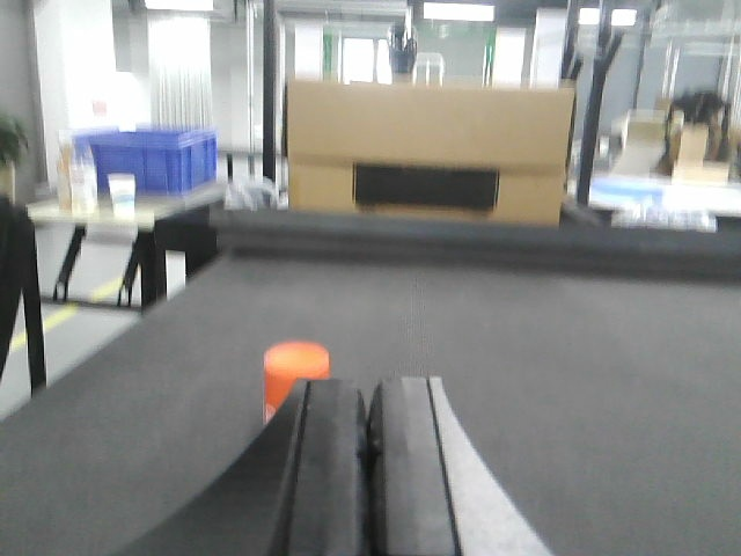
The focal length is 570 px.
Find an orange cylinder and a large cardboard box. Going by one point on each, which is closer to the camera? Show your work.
Orange cylinder: at (294, 359), depth ≈ 39.1 cm
Large cardboard box: at (507, 136), depth ≈ 91.3 cm
Compare the depths: 39.1 < 91.3
Answer: orange cylinder
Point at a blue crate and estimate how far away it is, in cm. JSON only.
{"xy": [170, 161], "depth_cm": 152.0}
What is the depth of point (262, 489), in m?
0.079
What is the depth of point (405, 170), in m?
0.935
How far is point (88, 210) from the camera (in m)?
1.423
